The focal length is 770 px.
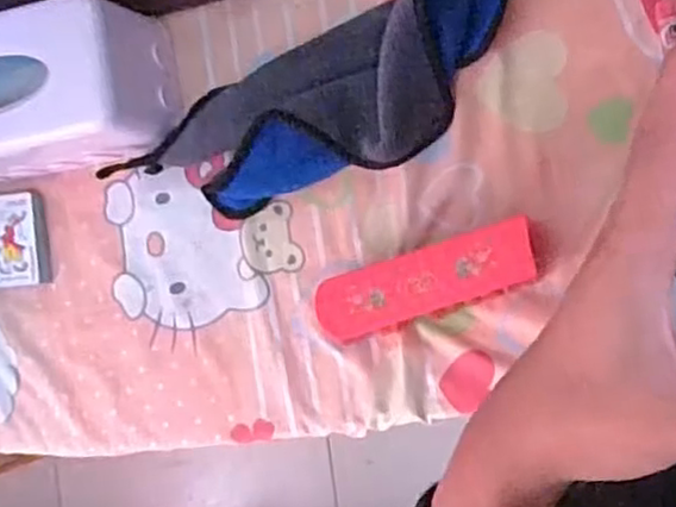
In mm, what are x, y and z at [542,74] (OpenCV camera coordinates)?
(172, -150, 624)

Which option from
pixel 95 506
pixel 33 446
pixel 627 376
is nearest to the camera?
pixel 627 376

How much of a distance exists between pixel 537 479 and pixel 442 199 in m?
0.429

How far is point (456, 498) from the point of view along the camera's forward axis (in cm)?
26.1

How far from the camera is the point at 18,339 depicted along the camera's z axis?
0.813m

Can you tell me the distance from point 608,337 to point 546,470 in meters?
0.049

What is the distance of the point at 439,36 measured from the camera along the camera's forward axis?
24.48 inches

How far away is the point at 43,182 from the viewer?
30.90 inches

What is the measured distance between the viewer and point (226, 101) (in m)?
0.689

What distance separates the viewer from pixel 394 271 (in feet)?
1.884

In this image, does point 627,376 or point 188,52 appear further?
point 188,52

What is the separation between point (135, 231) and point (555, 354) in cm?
58.3

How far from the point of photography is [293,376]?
719 mm

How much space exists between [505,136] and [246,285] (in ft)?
0.893

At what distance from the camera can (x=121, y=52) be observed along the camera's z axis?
67.8cm

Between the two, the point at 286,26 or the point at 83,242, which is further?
the point at 83,242

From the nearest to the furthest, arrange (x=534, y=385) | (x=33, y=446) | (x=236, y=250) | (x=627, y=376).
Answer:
1. (x=627, y=376)
2. (x=534, y=385)
3. (x=236, y=250)
4. (x=33, y=446)

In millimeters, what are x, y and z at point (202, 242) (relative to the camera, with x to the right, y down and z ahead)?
(-121, -10, 740)

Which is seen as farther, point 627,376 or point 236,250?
point 236,250

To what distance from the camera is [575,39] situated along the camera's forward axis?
612 millimetres

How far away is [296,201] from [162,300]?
16.4 cm

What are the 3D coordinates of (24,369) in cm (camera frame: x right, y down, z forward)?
(-30.3, 11.4, 81.4)

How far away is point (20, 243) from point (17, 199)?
0.139 ft
